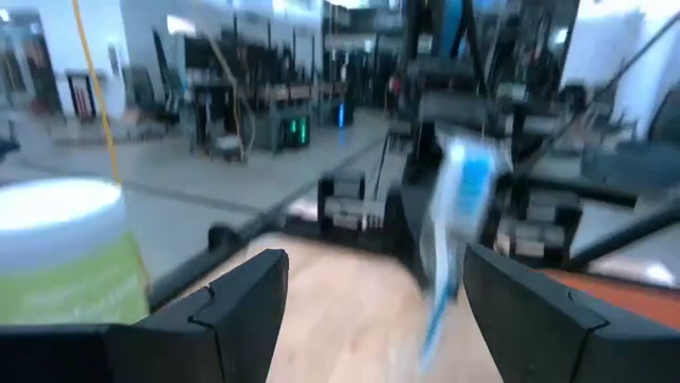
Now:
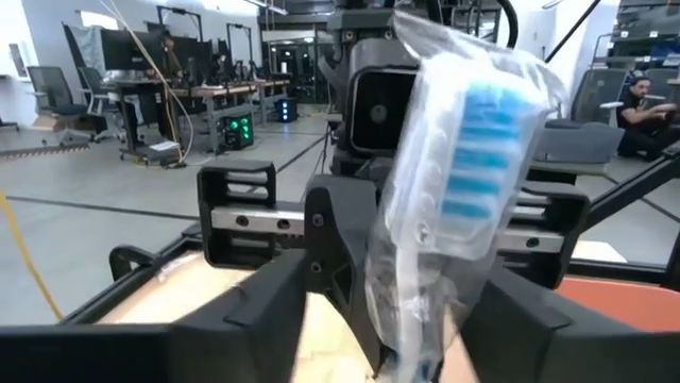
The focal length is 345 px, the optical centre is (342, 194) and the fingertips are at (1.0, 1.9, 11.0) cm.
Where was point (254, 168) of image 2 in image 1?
[354, 178]
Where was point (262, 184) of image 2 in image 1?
[357, 189]
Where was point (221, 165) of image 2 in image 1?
[332, 175]
